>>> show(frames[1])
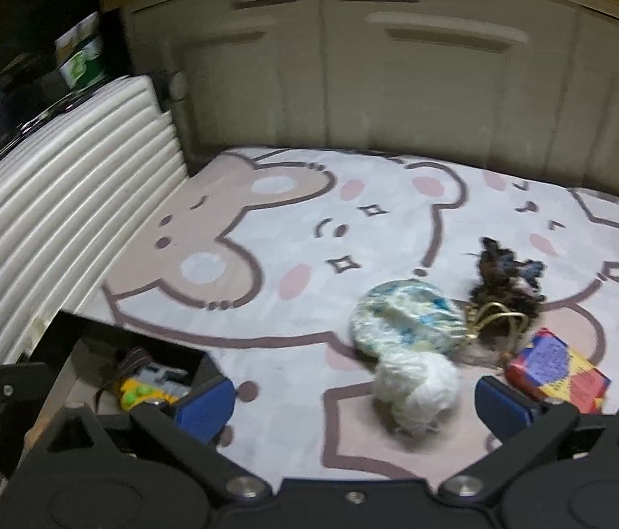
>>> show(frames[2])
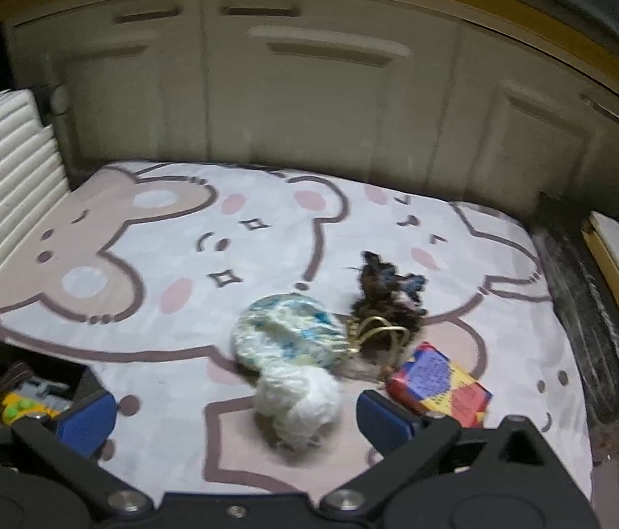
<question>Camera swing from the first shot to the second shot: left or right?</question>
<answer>Right.</answer>
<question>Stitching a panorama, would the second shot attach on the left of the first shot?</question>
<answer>No.</answer>
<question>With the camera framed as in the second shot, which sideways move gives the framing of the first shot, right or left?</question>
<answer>Left.</answer>
